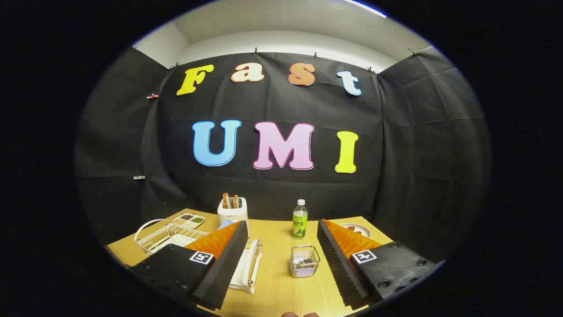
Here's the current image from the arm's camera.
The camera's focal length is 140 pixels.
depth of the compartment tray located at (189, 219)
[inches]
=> 23.5in
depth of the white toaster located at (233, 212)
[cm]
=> 50.1cm
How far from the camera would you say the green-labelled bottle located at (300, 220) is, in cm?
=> 54.0cm
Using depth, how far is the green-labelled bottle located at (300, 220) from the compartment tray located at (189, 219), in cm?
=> 58.3cm
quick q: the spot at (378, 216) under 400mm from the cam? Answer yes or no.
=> no
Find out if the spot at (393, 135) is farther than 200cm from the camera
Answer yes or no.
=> no
